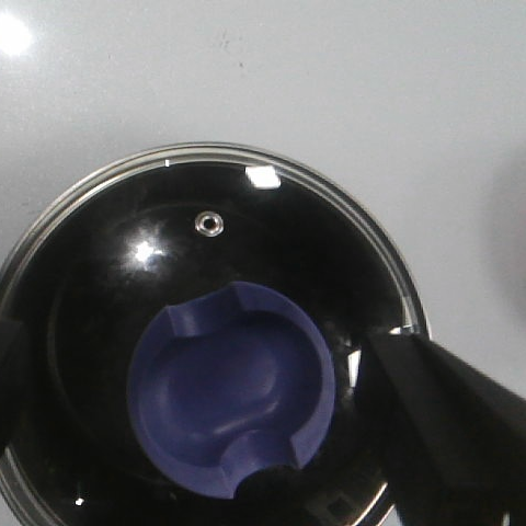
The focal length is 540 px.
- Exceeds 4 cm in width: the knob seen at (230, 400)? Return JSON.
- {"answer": true}
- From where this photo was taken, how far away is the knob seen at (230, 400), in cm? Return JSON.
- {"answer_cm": 16}
